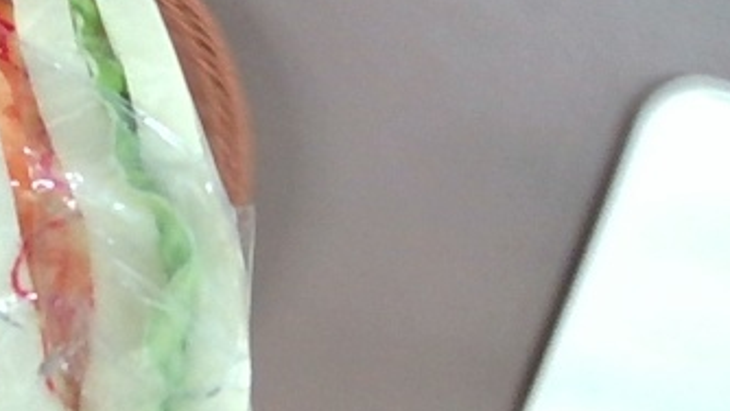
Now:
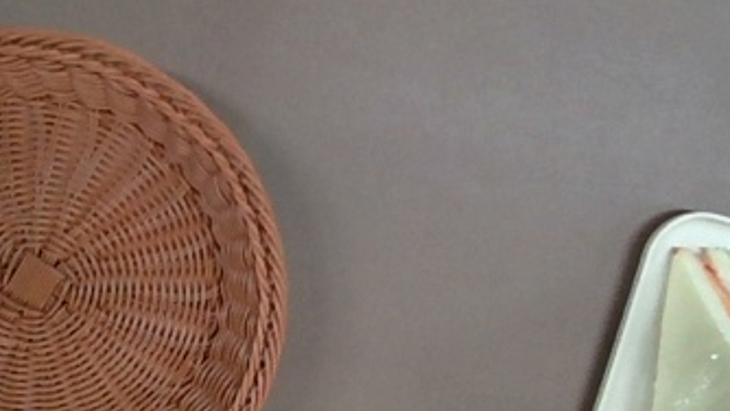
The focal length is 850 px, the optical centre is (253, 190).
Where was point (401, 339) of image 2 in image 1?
[377, 206]
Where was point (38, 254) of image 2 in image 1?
hidden
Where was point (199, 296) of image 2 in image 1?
hidden
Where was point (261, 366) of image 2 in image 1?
hidden
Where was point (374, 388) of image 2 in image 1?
[349, 254]
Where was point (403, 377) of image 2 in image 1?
[378, 244]
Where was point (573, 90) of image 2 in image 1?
out of view
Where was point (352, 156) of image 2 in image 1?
[330, 15]
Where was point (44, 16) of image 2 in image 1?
out of view
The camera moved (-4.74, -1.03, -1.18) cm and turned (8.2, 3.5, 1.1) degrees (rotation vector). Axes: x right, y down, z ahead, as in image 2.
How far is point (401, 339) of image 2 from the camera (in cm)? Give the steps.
In image 1: (377, 206)
Lens distortion: small
With the camera's turn undone = (377, 206) rotated by (-8.2, -3.5, -1.1) degrees = (327, 326)
Parallax in x = 327 - 401 = -74 px
Pixels from centre = 327 - 253 = 74 px
Depth = (focal length · move right - pixels from centre · move ahead) / parallax = (850 · (-4.74) - 74 · (-1.18)) / (-74) = (-4029 - (-87.32)) / (-74) = -3941.68 / (-74) = 53.3 cm
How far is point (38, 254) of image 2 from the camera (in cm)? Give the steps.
In image 1: hidden, so can't triangulate
Estimated depth ≈ 50.3 cm
